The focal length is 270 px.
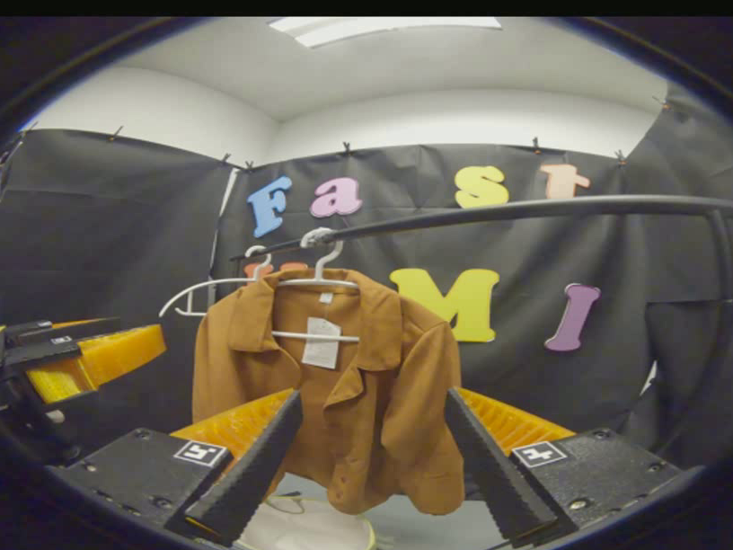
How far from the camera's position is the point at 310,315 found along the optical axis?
410 mm

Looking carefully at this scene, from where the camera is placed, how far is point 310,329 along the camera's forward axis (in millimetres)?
408

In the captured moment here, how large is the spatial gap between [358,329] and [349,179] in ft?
2.607

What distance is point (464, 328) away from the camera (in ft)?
2.668

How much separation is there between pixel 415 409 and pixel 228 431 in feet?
1.068

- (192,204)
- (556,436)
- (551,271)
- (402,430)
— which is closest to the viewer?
(556,436)

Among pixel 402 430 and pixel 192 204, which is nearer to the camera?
pixel 402 430

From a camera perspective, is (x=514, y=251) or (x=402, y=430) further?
(x=514, y=251)

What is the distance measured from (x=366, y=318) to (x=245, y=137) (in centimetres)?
183.7

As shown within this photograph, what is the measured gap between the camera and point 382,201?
3.168ft

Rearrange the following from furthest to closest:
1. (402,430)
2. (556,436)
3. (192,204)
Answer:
(192,204) > (402,430) > (556,436)

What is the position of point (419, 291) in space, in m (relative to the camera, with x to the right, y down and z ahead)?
(0.178, 0.061, 0.901)

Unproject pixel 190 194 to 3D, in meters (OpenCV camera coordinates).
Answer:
(-0.800, -0.461, 0.983)

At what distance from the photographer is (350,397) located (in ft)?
1.132

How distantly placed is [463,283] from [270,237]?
30.18 inches

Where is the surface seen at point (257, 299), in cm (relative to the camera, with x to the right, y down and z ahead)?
(-16.2, 3.7, 38.0)

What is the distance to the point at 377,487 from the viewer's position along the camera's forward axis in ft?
1.191

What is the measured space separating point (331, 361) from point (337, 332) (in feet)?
0.175

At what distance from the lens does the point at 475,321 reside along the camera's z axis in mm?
801

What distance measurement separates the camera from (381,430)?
0.364m

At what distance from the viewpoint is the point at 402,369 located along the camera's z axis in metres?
0.367

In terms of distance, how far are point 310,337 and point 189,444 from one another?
34.0cm

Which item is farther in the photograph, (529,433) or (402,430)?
(402,430)
